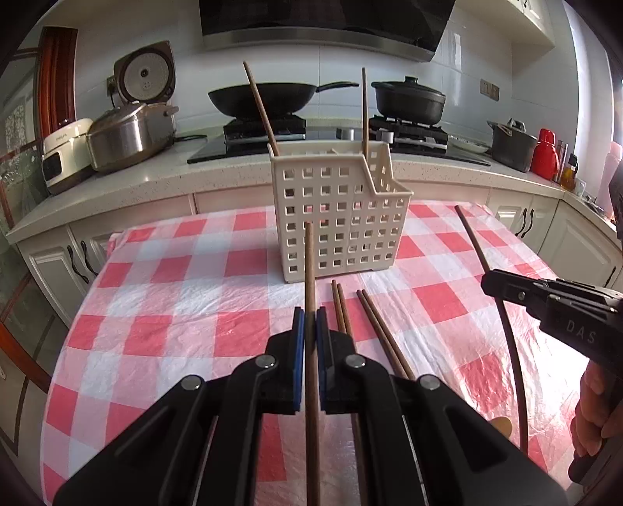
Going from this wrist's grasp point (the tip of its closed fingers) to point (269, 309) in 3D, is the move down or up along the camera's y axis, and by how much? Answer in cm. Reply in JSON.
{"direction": "down", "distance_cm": 2.3}

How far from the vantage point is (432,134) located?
0.608 metres

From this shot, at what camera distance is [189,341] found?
211mm

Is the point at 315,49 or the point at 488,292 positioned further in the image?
the point at 315,49

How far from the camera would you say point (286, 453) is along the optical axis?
0.435ft

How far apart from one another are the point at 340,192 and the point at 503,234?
16.66 inches

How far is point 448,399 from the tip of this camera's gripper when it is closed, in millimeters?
88

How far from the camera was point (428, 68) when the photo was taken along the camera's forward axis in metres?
0.767

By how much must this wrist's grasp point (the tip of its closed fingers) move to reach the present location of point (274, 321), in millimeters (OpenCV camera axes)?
(-37, 32, 108)

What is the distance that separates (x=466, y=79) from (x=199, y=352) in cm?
148.7

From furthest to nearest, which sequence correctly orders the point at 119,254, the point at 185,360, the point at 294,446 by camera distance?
1. the point at 119,254
2. the point at 185,360
3. the point at 294,446

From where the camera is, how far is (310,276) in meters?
0.147

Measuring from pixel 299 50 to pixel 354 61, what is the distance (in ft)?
0.760

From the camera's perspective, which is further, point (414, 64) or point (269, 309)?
point (414, 64)

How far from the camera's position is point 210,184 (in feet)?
1.270

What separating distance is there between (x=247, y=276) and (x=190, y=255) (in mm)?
111

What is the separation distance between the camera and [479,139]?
1013 millimetres

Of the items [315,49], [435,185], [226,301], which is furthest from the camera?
[315,49]

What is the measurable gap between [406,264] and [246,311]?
21.6 cm

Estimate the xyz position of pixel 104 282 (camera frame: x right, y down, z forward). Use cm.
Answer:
(-32.2, 4.2, 27.2)

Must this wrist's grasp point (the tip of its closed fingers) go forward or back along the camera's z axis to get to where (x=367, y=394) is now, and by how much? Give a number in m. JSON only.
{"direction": "back", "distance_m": 0.071}

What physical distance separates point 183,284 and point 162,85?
832 millimetres

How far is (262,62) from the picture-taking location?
696 mm

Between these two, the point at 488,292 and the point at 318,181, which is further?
the point at 318,181

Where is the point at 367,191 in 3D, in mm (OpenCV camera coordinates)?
(56, -64, 229)

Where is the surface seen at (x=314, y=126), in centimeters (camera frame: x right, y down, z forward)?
(1.5, -51.5, 85.7)

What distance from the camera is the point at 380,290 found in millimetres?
273
